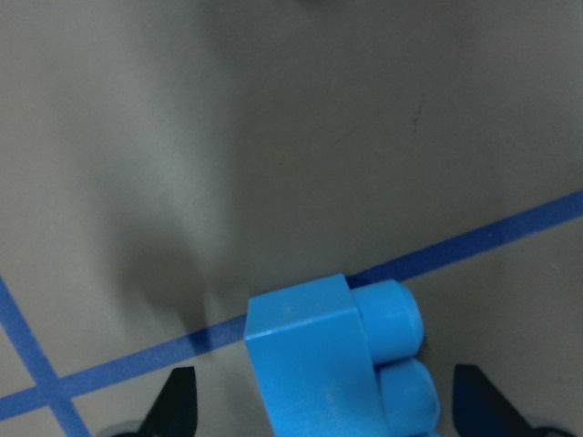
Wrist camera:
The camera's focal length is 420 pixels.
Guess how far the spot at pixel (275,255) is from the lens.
Roughly 16.0 cm.
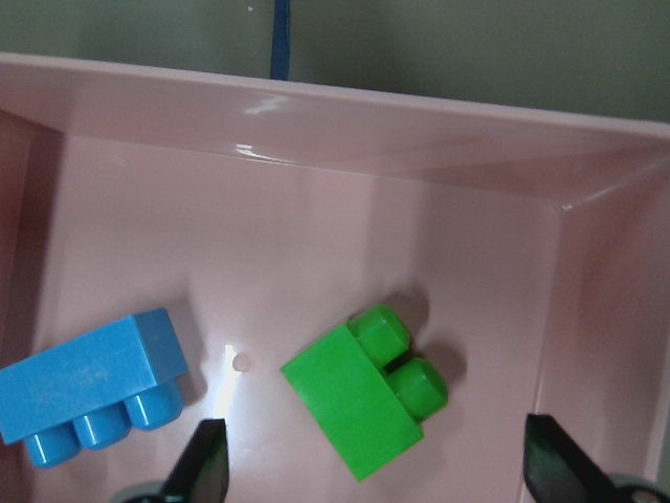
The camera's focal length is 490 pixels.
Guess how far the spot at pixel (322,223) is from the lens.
Roughly 26.1 cm.
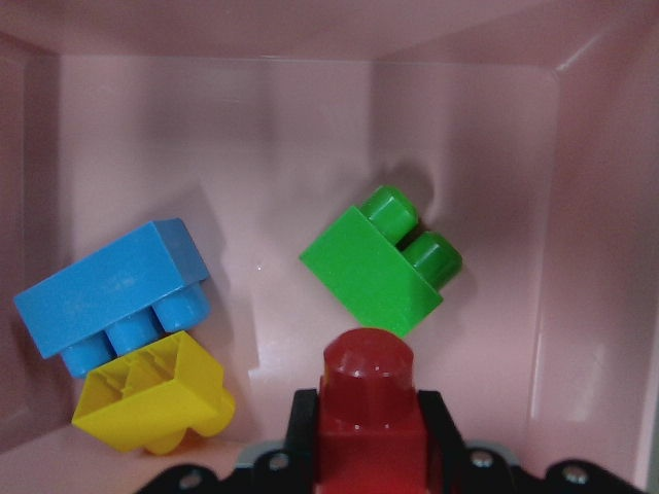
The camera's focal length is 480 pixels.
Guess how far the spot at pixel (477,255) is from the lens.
Roughly 25.3 cm.
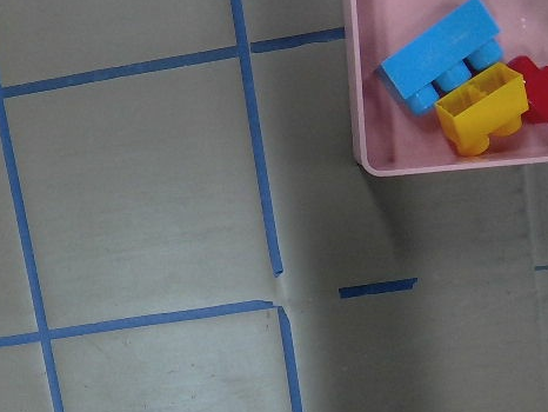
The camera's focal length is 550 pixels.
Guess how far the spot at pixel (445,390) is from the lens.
Roughly 53.0 cm.
